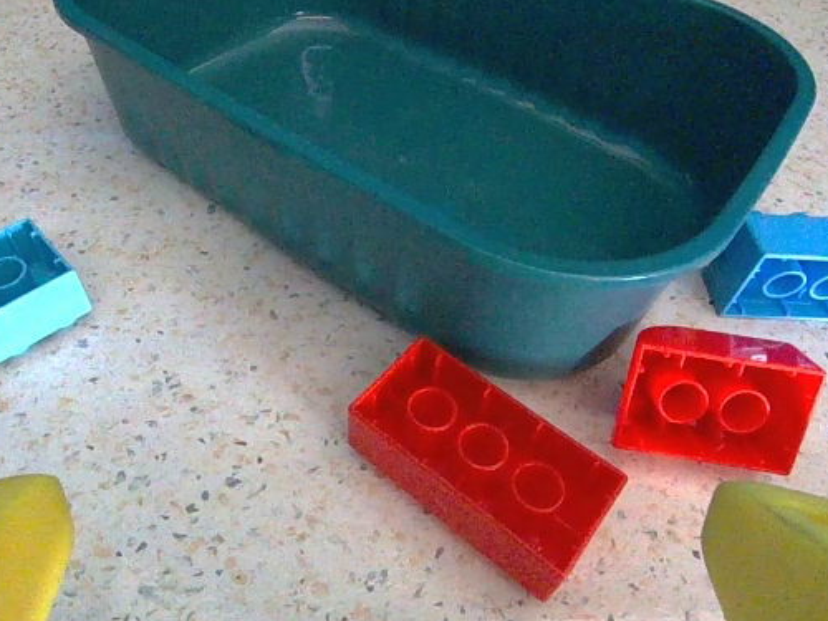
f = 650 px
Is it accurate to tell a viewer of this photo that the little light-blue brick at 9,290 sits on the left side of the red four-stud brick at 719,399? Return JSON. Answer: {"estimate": "yes"}
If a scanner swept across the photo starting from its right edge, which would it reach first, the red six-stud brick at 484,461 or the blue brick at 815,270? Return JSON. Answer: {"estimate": "the blue brick"}
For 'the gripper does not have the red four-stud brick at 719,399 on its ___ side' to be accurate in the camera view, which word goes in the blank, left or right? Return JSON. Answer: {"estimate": "left"}
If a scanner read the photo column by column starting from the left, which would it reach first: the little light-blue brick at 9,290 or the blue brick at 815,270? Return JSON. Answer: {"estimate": "the little light-blue brick"}
